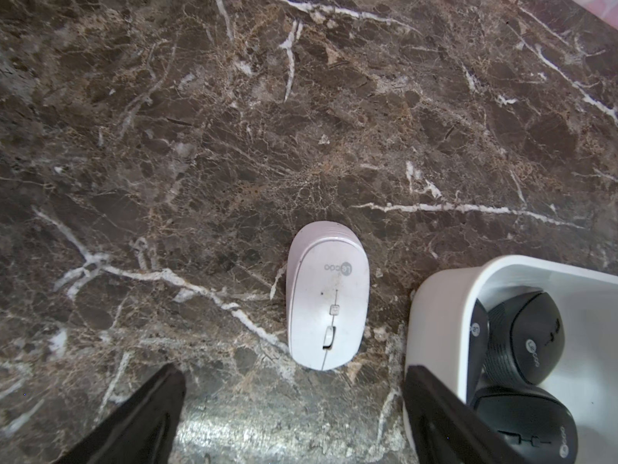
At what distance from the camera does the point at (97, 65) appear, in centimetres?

It's about 17.1 centimetres away.

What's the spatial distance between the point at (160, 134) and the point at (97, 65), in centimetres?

I'd say 6.0 centimetres.

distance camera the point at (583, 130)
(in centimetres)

The camera is 31.8 centimetres from the point at (583, 130).

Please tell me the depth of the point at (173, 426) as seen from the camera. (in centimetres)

The depth is 8.3 centimetres.

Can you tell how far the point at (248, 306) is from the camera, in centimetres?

The depth is 18.4 centimetres.

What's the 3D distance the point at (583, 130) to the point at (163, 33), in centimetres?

Somewhere around 44.4 centimetres.

